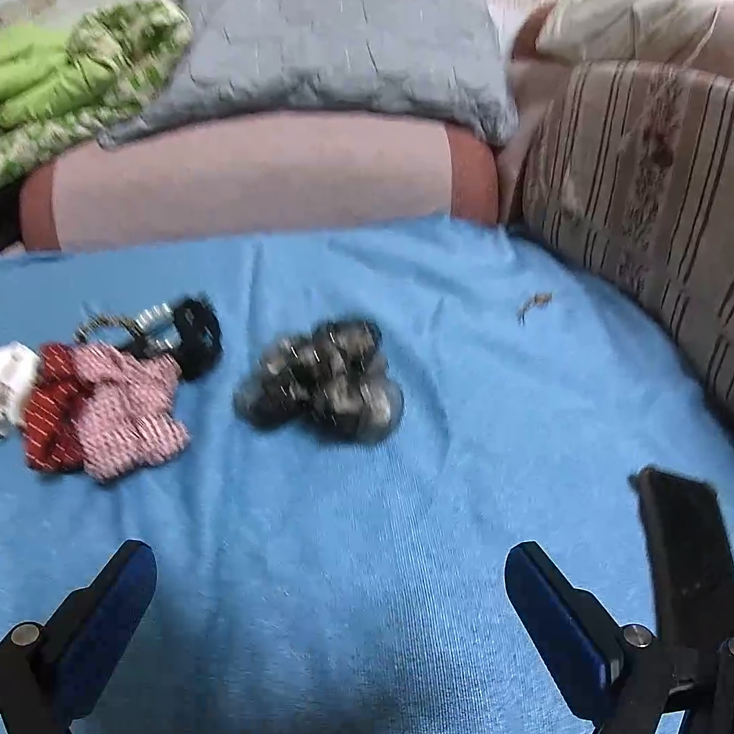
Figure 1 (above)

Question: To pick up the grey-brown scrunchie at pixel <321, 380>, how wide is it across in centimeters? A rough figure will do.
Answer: 10 cm.

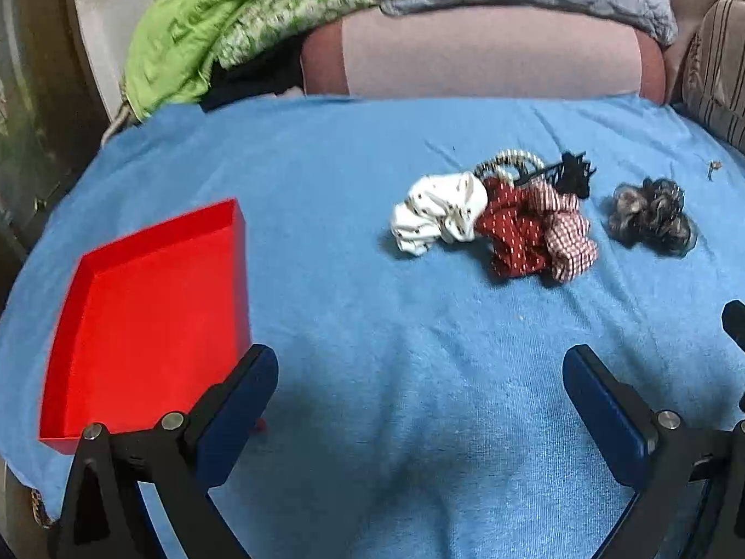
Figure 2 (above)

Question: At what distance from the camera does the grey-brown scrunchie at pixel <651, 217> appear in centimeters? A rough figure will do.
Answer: 27 cm.

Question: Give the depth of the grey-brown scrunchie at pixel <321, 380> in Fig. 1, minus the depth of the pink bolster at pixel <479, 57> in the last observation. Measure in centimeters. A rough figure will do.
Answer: -30 cm.

